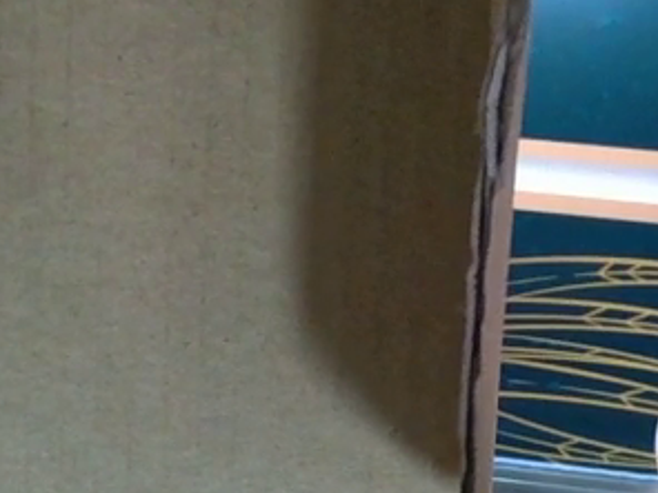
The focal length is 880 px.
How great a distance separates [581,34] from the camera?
1.254ft

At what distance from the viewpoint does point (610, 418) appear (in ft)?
1.754

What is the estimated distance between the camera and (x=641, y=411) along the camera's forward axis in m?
0.524

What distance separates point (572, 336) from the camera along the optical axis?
0.497 metres

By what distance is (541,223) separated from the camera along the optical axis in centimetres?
45.1

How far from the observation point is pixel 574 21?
0.379m

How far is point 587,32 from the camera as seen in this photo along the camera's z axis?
38.1 centimetres

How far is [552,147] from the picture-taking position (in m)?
0.421

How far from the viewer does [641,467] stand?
55.8 centimetres
